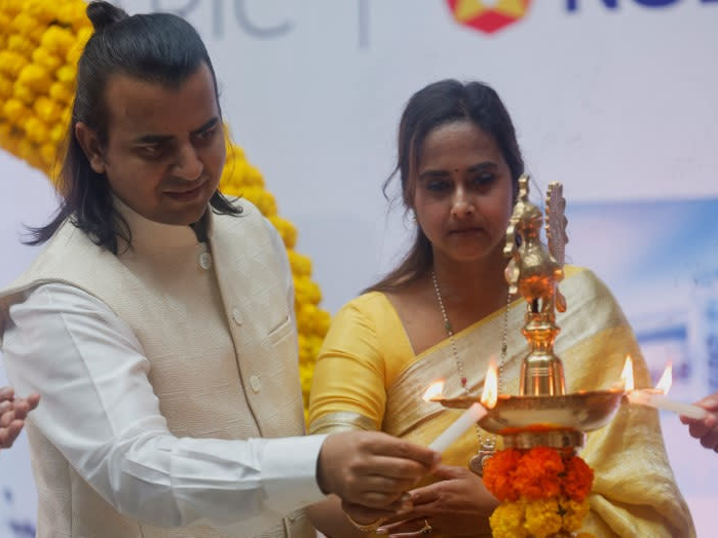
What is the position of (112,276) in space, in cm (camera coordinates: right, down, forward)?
(-48, 2, 253)

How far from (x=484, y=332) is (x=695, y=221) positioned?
1.50 meters

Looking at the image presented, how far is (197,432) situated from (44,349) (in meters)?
0.35

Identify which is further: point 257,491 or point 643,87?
point 643,87

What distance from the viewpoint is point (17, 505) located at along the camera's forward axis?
14.9ft

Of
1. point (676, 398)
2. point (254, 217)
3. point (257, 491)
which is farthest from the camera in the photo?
point (676, 398)

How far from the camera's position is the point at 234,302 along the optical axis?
2707mm

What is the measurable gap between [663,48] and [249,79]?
140cm

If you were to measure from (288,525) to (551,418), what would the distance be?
96 centimetres

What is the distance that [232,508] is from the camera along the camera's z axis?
2.21 meters

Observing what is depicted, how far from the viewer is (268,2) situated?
4422 mm

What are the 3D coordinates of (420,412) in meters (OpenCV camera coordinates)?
(0.14, 0.32, 2.88)

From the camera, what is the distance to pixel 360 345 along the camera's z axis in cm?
294

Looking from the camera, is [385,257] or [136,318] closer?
[136,318]

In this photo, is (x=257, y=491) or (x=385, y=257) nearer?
(x=257, y=491)

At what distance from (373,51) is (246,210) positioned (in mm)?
1582

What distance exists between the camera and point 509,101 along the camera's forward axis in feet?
14.1

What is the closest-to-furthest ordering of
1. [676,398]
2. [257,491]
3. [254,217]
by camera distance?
[257,491]
[254,217]
[676,398]

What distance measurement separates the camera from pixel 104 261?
2542 mm

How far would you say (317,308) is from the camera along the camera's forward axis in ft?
12.7

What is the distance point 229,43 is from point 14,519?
182cm

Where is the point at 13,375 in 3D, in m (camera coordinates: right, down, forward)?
(-0.67, 0.21, 2.51)

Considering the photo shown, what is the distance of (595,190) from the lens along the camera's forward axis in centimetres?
423
